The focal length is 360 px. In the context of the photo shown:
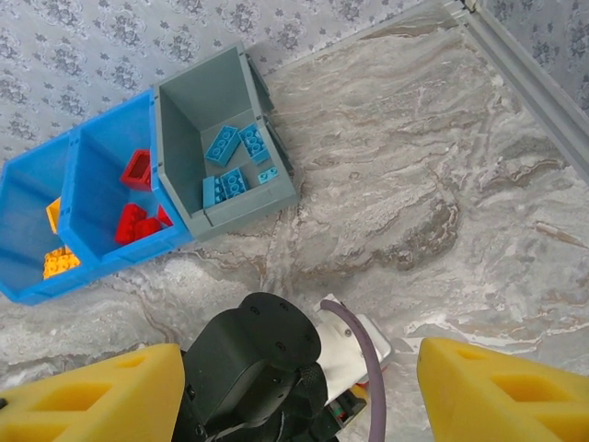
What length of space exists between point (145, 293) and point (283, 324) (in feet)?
1.234

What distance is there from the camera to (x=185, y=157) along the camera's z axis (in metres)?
0.532

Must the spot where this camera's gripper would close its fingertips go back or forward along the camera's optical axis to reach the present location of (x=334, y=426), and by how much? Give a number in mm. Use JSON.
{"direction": "forward", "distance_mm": 186}

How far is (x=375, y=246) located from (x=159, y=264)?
32.2cm

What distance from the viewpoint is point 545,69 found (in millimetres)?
513

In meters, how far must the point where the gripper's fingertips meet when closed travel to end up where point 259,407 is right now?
0.133

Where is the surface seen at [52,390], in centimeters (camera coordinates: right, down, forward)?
(-4.7, 3.2, 6.8)

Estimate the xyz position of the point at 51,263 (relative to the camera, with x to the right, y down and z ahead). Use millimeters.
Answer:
(-402, 70, 585)

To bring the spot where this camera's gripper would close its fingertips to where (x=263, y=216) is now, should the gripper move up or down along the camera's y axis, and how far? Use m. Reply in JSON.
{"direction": "up", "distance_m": 0.042}

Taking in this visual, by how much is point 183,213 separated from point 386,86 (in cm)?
35.4

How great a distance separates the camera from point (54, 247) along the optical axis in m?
0.624

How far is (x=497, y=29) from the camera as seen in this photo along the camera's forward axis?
544 millimetres

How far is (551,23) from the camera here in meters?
0.474

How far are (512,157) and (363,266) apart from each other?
22.3cm

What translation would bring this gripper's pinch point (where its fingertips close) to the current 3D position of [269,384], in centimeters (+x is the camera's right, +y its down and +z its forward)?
(-1.6, 5.4, 10.3)

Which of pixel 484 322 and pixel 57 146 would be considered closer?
pixel 484 322

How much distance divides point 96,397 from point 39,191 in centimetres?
71.0

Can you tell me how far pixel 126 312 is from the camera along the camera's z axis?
52.1 centimetres

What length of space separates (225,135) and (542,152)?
0.440 metres

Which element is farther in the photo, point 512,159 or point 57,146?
point 57,146

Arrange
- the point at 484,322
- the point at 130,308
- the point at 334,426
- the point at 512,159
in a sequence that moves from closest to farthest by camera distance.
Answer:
the point at 334,426
the point at 484,322
the point at 512,159
the point at 130,308

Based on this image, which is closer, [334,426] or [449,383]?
[449,383]

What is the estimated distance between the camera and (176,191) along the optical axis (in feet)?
1.515

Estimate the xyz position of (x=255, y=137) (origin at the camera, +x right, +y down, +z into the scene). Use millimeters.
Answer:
(-62, -129, 554)

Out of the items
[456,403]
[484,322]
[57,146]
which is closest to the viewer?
[456,403]

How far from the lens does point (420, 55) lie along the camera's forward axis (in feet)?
1.809

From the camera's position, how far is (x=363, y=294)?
16.50 inches
